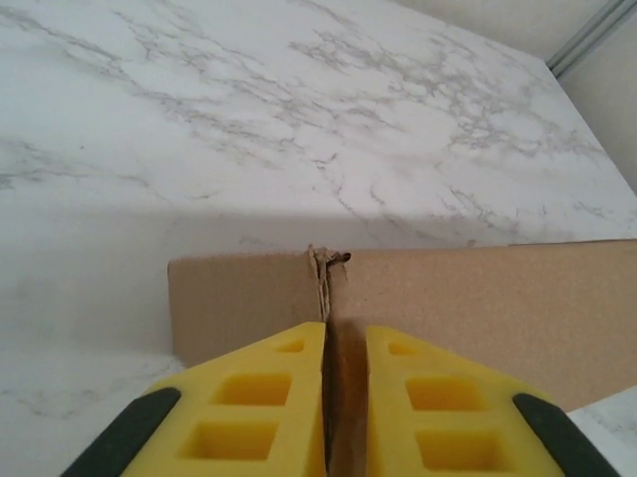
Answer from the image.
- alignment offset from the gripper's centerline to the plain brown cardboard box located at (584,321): 8.3 cm to the right and 3.2 cm down
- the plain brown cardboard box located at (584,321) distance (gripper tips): 9.9 cm
